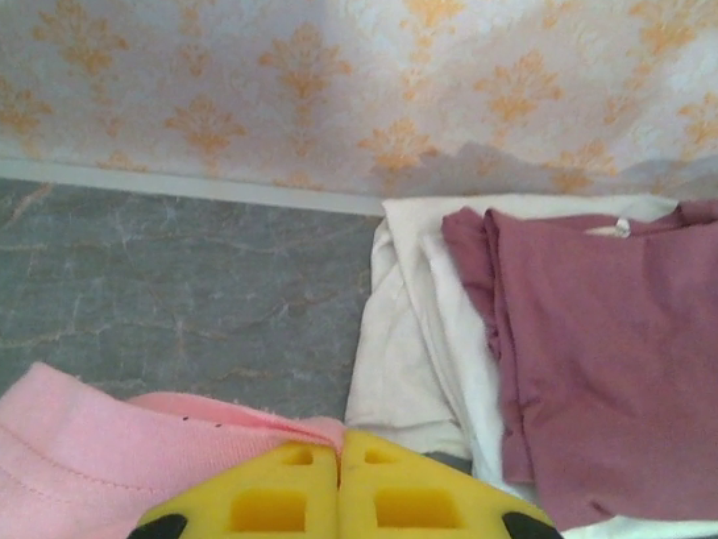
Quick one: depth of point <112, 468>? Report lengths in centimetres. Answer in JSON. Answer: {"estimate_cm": 9.1}
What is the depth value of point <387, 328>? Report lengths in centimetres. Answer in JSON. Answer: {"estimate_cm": 32.6}
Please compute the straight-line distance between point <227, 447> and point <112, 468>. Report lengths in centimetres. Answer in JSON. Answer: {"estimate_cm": 2.1}
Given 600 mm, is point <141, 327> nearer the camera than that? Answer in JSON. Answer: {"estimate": true}
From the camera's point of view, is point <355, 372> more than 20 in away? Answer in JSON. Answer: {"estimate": false}
